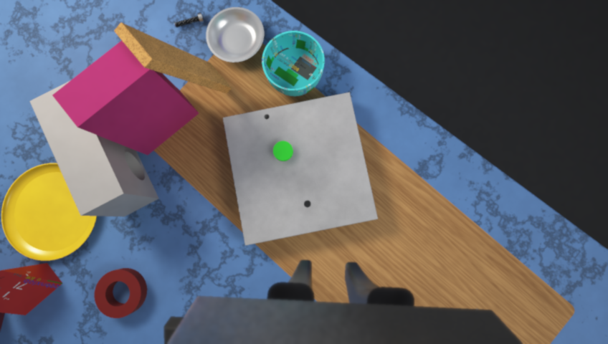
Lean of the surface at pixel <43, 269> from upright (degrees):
0 degrees
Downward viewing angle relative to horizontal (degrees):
83 degrees
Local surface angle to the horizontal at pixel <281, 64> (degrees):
0 degrees
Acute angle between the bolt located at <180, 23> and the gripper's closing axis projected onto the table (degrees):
19 degrees
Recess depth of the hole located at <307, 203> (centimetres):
1.2 centimetres
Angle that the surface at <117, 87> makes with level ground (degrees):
0 degrees
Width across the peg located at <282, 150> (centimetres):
2.6 centimetres
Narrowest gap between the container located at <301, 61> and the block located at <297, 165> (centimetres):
1.3 centimetres
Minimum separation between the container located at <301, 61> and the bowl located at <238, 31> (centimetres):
1.5 centimetres
